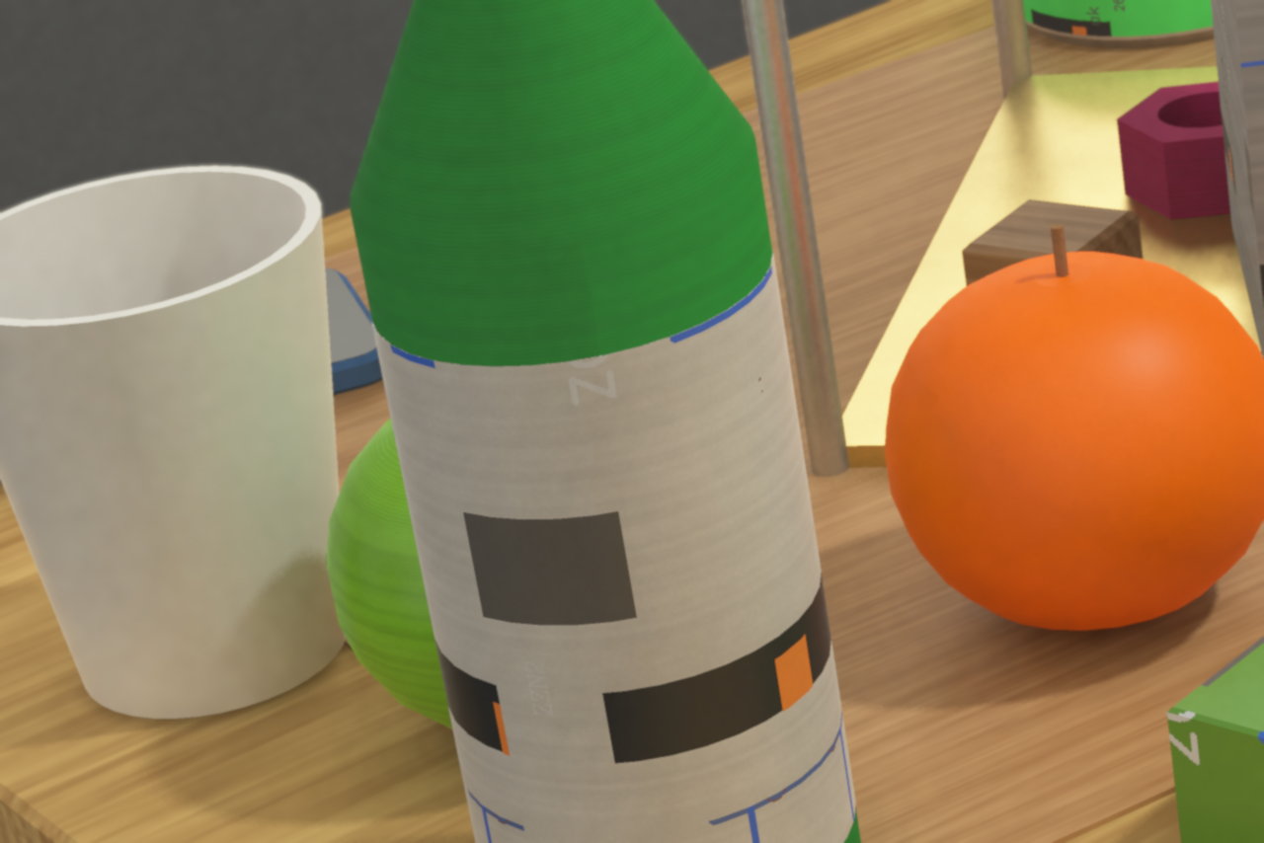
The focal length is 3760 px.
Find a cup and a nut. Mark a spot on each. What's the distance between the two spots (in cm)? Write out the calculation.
Cup: pixel (174, 431), depth ≈ 73.7 cm
Nut: pixel (1176, 152), depth ≈ 91.0 cm
Gap across the image ≈ 23.1 cm
Depth gap = 91.0 - 73.7 = 17.3 cm
Distance = √(gap across the image² + depth gap²) = √(23.1² + 17.3²) = 28.9 cm
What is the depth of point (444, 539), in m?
0.626
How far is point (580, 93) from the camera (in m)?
0.593
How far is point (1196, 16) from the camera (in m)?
1.038
